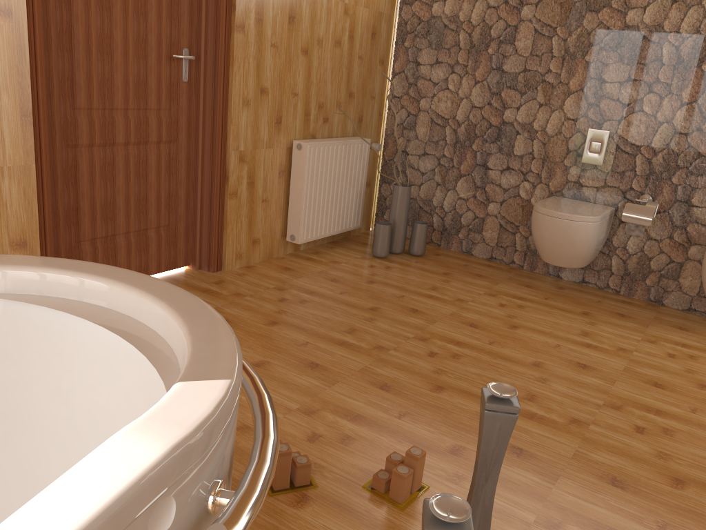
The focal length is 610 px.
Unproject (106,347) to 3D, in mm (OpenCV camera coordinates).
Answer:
(-476, 159, 1180)

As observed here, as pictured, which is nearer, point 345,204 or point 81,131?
point 81,131

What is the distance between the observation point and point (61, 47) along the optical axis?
2.44m

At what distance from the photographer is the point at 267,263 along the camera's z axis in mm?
3550

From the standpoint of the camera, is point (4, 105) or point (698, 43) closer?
point (4, 105)

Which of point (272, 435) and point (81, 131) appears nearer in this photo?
point (272, 435)

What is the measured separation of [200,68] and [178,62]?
0.11 metres

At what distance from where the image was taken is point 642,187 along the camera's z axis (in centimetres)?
346

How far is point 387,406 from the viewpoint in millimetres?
2169

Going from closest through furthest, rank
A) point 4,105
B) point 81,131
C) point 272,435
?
point 272,435, point 4,105, point 81,131

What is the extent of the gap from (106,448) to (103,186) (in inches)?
91.1

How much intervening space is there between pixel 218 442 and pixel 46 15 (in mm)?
2215

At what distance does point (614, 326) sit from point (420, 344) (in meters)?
1.14

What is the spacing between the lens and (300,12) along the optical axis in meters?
3.32

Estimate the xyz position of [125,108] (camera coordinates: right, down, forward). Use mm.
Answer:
(-1029, -705, 2760)

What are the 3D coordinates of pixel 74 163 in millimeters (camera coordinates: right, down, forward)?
(-1195, -437, 2626)

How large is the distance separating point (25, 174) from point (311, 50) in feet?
5.85

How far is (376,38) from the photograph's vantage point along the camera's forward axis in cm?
400

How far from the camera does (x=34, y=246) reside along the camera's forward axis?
2399 mm

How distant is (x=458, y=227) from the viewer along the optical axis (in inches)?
163

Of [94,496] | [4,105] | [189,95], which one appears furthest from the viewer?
[189,95]

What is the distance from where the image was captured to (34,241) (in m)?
2.39

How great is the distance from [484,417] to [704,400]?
159 centimetres
